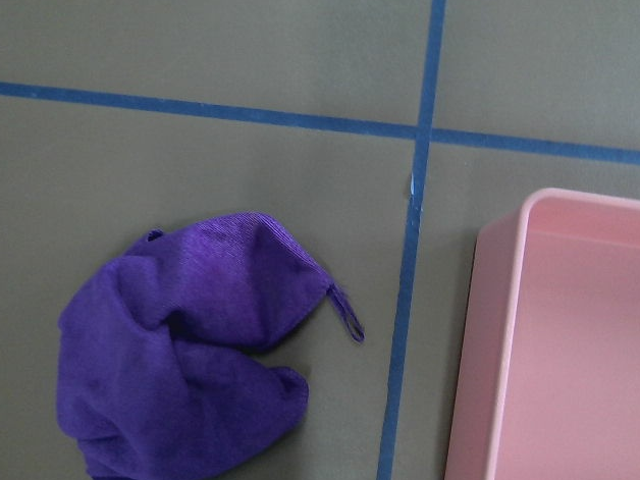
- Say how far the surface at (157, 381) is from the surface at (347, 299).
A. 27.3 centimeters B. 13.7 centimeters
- B. 13.7 centimeters
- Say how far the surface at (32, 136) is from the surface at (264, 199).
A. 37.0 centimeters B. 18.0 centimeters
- B. 18.0 centimeters
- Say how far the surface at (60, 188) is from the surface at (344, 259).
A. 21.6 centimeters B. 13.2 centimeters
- A. 21.6 centimeters
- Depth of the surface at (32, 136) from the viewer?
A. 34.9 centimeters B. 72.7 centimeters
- A. 34.9 centimeters
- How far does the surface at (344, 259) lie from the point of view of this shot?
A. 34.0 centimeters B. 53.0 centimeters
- A. 34.0 centimeters
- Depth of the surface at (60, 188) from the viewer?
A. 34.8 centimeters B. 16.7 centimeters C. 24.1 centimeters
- A. 34.8 centimeters
